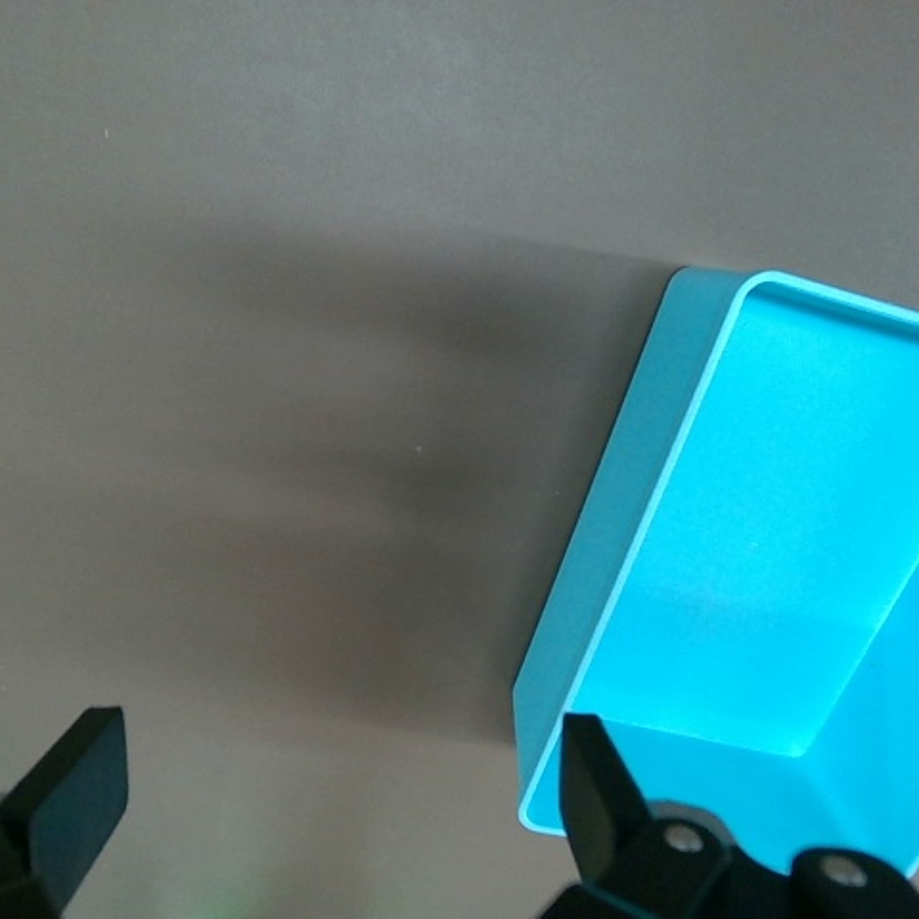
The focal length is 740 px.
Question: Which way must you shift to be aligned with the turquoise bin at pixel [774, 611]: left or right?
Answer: It's right for the turquoise bin.

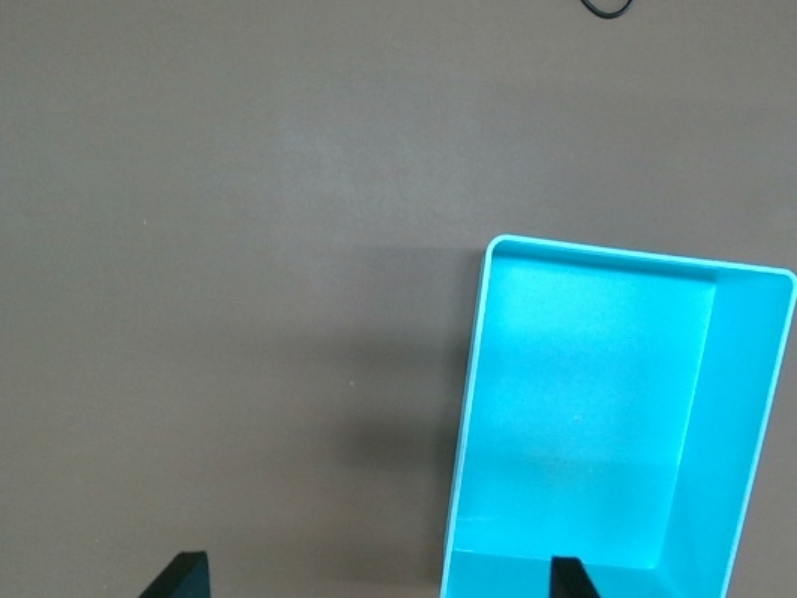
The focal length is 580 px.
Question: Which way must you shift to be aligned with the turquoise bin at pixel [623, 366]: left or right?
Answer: It's right for the turquoise bin.

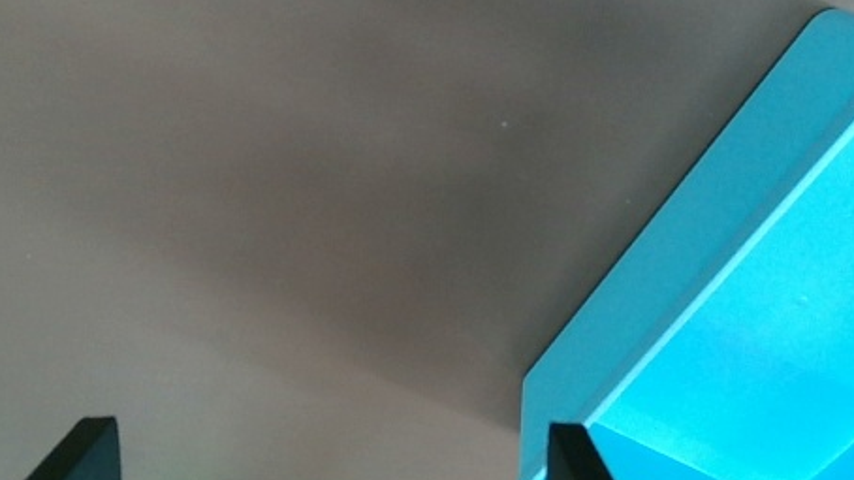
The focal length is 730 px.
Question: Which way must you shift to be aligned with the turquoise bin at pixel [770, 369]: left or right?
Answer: It's right for the turquoise bin.

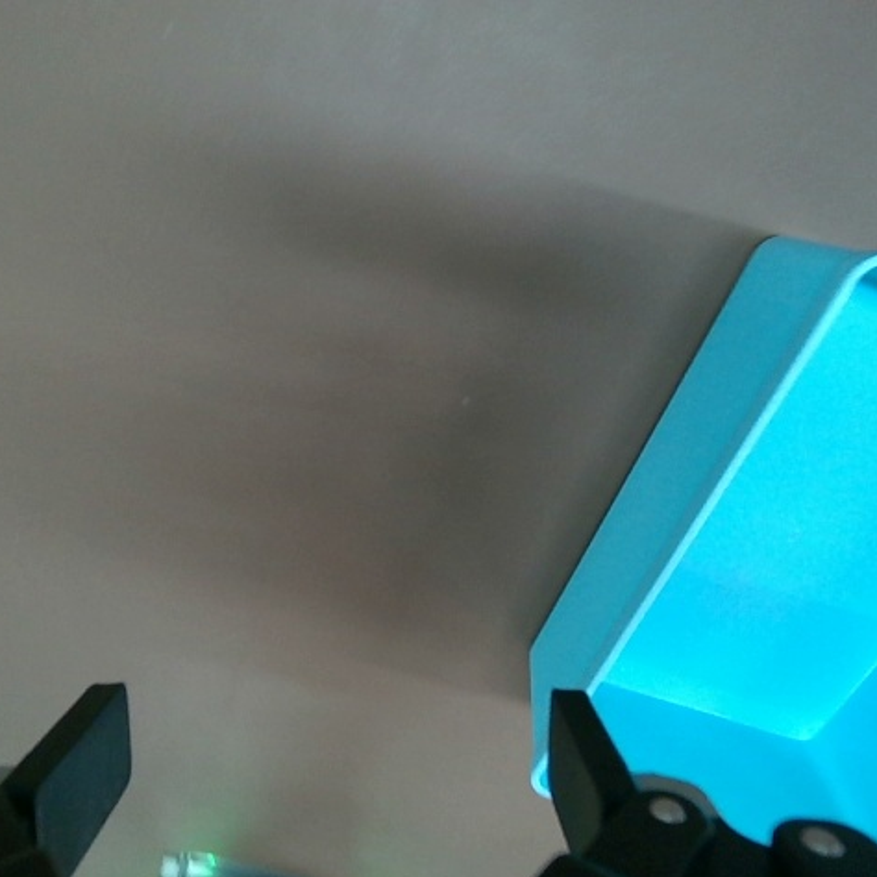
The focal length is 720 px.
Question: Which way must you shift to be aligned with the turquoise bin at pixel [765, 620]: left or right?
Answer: It's right for the turquoise bin.

